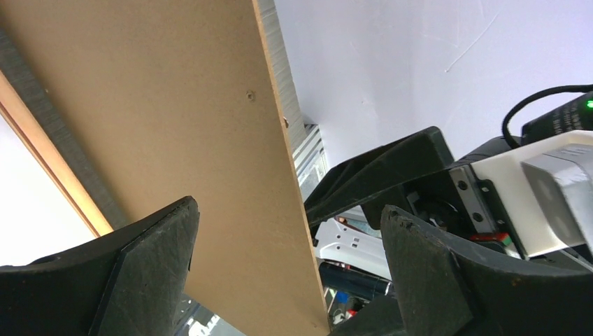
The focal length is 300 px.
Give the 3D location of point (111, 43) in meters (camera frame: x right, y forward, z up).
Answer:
(-0.112, 0.181, 0.076)

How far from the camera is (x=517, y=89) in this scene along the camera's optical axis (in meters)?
0.536

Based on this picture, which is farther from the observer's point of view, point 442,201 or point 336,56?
point 336,56

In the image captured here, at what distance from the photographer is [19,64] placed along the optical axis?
10.98 inches

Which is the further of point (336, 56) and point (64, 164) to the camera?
point (336, 56)

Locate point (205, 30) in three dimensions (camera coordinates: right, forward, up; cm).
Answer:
(-4.0, 13.1, 6.0)

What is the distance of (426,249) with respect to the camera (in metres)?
0.097

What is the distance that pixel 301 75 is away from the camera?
713 millimetres

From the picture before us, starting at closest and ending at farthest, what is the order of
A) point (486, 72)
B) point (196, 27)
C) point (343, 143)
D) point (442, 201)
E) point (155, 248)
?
1. point (155, 248)
2. point (196, 27)
3. point (442, 201)
4. point (486, 72)
5. point (343, 143)

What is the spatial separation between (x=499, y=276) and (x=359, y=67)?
2.074 ft

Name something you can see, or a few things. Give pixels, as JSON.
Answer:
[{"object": "board", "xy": [175, 105]}]

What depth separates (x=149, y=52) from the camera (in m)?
0.163

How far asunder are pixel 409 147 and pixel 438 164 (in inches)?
0.69

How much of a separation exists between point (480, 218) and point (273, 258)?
13.0 centimetres

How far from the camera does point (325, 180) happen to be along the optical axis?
224 mm

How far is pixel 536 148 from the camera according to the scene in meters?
0.145

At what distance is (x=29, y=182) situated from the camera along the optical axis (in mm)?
295

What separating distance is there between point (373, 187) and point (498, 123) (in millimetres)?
543
